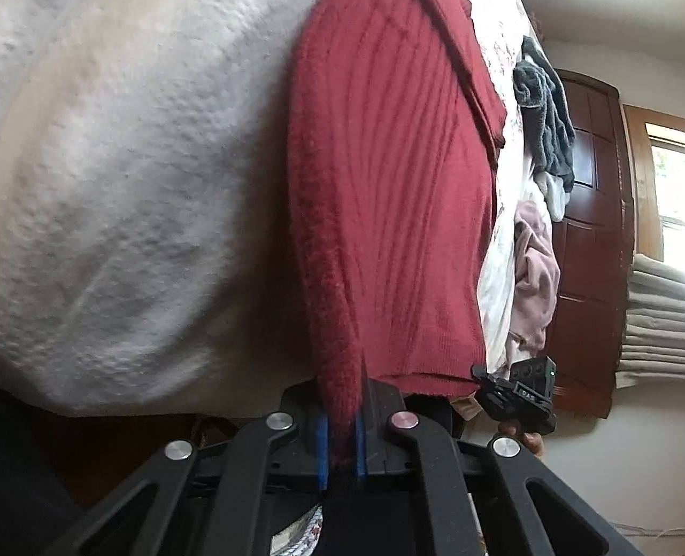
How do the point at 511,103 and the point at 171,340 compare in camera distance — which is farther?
the point at 511,103

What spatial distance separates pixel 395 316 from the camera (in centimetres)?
26.9

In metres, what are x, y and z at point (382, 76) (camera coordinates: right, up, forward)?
(0.028, 0.142, 0.199)

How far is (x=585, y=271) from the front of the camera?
3.636ft

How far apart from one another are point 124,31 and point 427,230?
277 mm

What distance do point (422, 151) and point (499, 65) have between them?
571 mm

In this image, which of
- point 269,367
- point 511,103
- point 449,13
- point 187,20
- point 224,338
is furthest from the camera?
point 511,103

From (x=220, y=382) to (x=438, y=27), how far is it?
0.381 metres

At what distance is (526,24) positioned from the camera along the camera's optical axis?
94.6 cm

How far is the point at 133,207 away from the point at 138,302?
0.036 m

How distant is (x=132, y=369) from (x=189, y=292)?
0.042 meters

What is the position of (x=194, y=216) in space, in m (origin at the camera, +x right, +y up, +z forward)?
(-0.058, 0.024, 0.118)

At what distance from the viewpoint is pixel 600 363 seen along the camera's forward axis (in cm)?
101.2

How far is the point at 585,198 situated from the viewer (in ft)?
3.802

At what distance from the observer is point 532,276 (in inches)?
32.26

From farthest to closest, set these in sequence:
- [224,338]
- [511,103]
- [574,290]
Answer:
[574,290], [511,103], [224,338]

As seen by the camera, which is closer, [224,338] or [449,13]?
[224,338]

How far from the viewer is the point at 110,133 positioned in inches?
3.23

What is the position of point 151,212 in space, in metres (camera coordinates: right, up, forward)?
(-0.069, 0.024, 0.103)

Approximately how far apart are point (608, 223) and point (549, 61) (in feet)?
3.747

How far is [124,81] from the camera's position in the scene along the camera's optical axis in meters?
0.079

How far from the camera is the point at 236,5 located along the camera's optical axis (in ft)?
0.329

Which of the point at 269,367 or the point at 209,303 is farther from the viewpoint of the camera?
the point at 269,367
